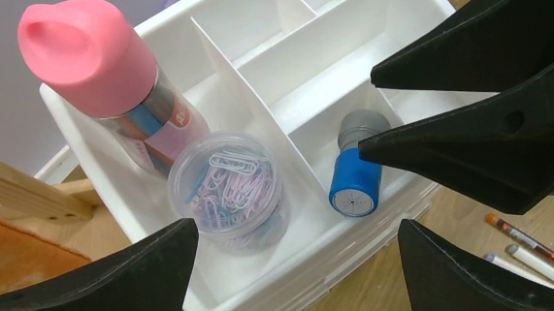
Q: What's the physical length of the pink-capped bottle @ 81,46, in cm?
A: That's around 9.5 cm.
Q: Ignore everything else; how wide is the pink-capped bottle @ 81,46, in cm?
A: That'd be about 4.1 cm.
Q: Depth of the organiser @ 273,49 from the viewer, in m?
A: I'd say 0.237 m.
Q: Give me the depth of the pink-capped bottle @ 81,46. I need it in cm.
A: Looks like 14.4 cm.
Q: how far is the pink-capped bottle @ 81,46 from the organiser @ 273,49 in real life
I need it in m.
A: approx 0.117 m
